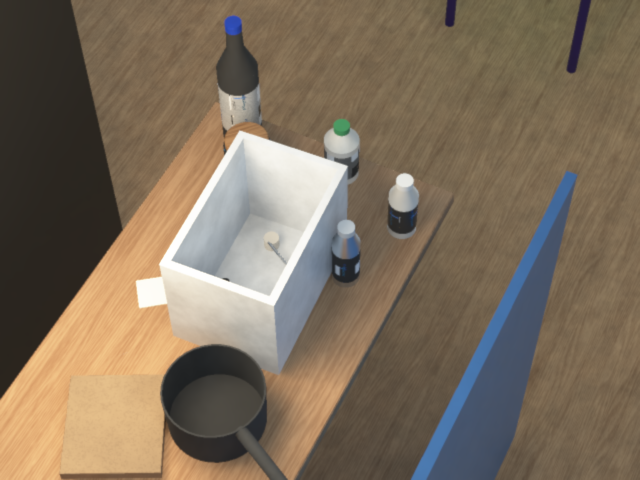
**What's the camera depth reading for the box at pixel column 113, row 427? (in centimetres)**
217 cm

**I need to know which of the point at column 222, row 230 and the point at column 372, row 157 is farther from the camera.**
the point at column 372, row 157

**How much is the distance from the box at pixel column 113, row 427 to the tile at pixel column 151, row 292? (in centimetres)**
28 cm

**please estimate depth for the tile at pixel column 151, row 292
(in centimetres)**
234 cm

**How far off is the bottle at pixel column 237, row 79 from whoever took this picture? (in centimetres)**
238 cm

